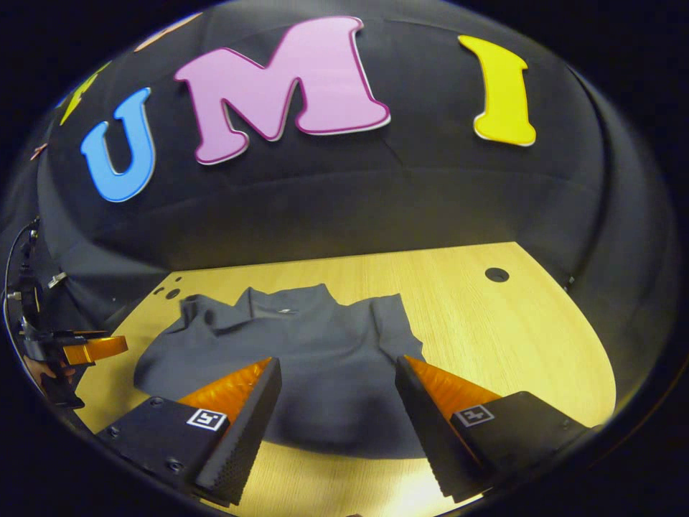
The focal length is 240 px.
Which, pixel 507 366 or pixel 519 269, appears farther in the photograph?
pixel 519 269

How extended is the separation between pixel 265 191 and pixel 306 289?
0.233m

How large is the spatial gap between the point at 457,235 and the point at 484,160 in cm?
21.2

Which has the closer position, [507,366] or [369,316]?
[507,366]

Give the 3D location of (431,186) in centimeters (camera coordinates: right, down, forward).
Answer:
(16.9, -15.8, 40.3)

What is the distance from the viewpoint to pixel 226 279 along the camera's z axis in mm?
538

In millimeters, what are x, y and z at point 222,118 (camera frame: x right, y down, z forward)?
(-207, -279, 286)

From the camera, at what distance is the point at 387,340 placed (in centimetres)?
30.8

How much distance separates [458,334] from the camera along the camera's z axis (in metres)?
0.312

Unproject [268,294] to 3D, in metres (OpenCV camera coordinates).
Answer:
(-0.161, 0.086, 0.468)

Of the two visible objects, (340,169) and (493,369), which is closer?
(493,369)

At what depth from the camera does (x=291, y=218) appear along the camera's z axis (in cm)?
45.5

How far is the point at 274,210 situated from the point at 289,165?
0.113 meters

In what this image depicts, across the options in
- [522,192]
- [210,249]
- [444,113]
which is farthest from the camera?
[210,249]

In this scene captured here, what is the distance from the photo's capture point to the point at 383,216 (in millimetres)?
455

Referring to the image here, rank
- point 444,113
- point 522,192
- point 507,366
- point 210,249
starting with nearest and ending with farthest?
1. point 507,366
2. point 444,113
3. point 522,192
4. point 210,249

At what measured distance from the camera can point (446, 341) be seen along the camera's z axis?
308 mm

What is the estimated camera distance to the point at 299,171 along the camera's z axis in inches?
14.91

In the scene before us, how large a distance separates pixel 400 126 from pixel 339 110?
0.341 feet

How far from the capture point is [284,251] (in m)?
0.524

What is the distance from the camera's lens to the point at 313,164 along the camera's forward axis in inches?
14.52

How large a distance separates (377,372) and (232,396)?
225mm

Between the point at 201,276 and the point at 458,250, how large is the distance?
0.695 meters
